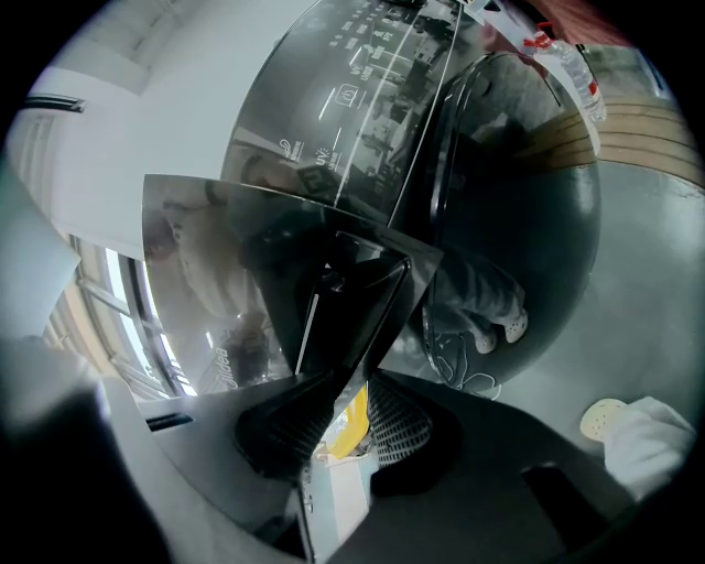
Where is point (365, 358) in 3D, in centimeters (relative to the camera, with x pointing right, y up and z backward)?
(0.6, -4.0, -8.6)

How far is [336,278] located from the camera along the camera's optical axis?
3.21 inches

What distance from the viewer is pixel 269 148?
0.319 feet

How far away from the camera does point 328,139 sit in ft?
0.324

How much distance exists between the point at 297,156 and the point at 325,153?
0.020 metres

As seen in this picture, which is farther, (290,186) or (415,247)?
(290,186)

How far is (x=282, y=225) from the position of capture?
0.079 meters

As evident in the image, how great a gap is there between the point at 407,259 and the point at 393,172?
75 mm

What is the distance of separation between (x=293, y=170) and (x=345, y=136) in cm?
4.8

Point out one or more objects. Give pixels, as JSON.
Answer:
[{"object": "round door", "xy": [519, 220]}]

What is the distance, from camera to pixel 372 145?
0.332 feet

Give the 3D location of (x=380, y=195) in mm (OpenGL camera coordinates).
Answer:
(21, 68, -116)

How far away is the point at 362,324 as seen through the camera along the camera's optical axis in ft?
0.272

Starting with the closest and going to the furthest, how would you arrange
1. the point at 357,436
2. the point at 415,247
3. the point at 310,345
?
the point at 415,247
the point at 310,345
the point at 357,436

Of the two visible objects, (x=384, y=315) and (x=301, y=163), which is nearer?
(x=384, y=315)

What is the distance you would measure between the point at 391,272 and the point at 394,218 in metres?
0.068

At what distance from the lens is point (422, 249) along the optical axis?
0.070m

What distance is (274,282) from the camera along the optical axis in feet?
0.285
